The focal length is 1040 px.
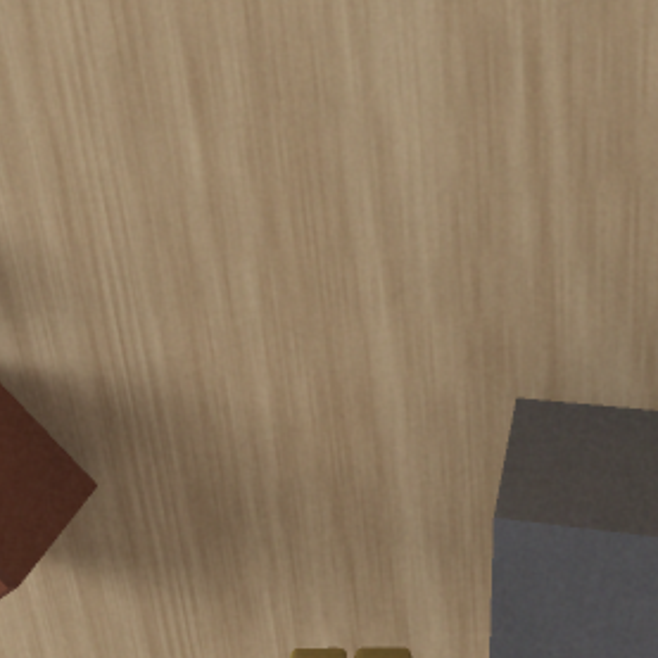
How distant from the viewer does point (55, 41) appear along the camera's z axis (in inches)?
5.42

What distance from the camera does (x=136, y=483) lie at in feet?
0.551

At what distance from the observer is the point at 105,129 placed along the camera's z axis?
0.141 metres

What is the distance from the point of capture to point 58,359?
16.1 centimetres

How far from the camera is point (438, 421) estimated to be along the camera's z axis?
0.487 feet

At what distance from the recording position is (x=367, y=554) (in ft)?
0.533

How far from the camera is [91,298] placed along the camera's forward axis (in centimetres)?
15.4

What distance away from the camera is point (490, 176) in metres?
0.131

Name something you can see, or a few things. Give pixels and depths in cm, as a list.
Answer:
- block [640,597]: 11.9 cm
